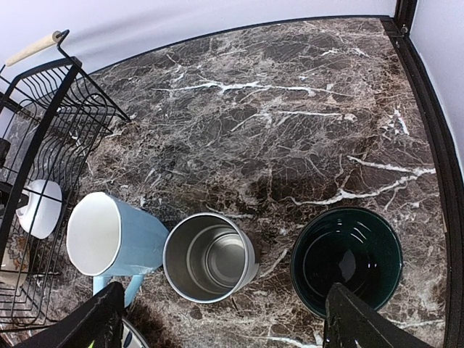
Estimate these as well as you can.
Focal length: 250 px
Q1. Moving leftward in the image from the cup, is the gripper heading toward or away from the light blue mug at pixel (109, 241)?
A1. Toward.

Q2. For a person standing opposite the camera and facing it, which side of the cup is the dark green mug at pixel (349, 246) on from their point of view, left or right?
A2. Left.

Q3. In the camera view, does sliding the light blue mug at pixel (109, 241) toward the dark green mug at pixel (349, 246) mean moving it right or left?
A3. Right.

